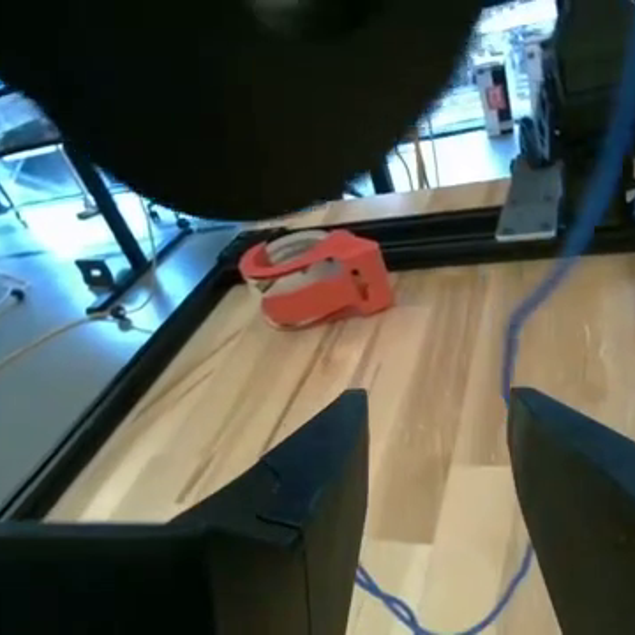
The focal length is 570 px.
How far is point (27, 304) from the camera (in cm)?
299.7
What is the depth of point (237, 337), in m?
0.511
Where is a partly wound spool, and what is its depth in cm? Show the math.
Location: (316, 272)
Endpoints: (252, 289), (383, 263)
Span in the image = sqrt((383 - 252)**2 + (289 - 263)**2) = 134 px
Physical span ~ 11.5 cm
Depth = focal length * physical span / span in the image = 570 * 11.5 / 134 = 48.9 cm
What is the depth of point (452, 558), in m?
0.283
